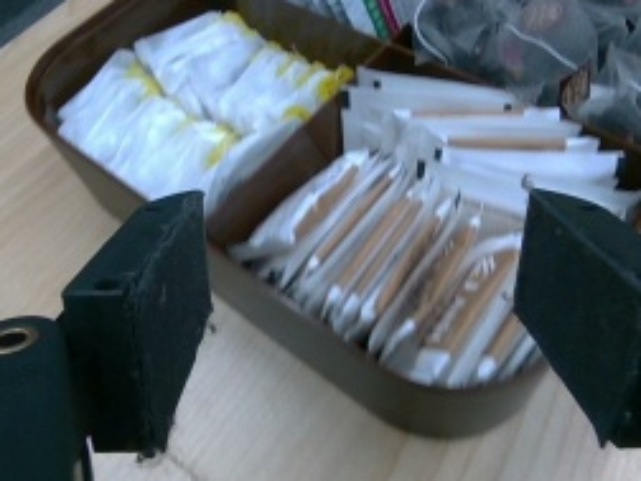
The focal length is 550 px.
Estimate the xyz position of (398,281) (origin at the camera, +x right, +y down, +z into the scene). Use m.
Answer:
(0.026, 0.014, 0.188)

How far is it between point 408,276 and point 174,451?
114mm

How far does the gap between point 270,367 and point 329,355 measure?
4.4 centimetres

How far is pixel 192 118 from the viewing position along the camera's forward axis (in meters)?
0.27

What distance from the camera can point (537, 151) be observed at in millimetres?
205

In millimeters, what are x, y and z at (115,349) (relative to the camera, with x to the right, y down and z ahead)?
(-27, 15, 73)

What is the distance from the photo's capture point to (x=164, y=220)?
9.2 cm

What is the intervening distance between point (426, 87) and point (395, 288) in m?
0.09

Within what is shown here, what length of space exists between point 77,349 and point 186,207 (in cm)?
3.3

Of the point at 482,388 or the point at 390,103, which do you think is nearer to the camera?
the point at 482,388

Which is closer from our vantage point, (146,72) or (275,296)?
(275,296)

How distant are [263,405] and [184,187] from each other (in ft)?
0.34

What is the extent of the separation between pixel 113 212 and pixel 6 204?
0.07m

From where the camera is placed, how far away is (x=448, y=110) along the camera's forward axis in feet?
0.74

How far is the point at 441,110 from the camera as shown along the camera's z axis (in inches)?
8.87

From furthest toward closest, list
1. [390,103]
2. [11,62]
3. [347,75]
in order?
1. [11,62]
2. [347,75]
3. [390,103]

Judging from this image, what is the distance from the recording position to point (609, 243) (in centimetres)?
8.4

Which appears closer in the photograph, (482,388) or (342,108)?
(482,388)

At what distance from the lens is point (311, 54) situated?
287 mm

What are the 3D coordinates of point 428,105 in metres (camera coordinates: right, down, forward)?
(0.045, -0.056, 0.228)

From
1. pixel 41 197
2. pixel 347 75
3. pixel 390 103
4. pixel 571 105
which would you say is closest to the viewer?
pixel 571 105

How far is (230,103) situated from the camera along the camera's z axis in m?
0.27

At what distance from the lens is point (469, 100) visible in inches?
8.74
